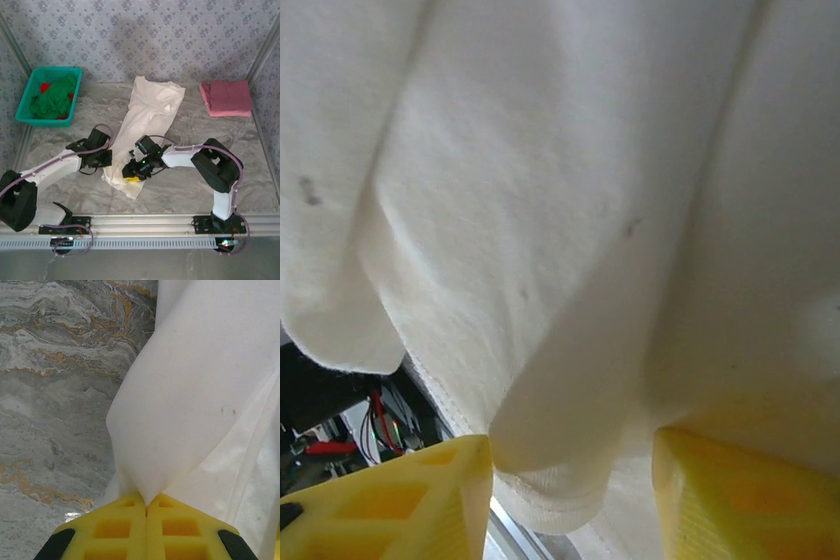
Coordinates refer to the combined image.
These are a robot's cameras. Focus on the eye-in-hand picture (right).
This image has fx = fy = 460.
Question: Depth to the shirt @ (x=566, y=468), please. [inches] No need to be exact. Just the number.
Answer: 4

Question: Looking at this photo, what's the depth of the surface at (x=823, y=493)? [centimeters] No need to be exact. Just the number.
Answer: 6

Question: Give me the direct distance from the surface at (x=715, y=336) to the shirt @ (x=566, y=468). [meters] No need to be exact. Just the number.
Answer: 0.04

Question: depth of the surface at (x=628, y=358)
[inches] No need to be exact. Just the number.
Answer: 3

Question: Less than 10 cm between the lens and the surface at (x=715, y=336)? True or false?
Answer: true

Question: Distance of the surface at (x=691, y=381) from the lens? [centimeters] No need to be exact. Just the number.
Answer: 9

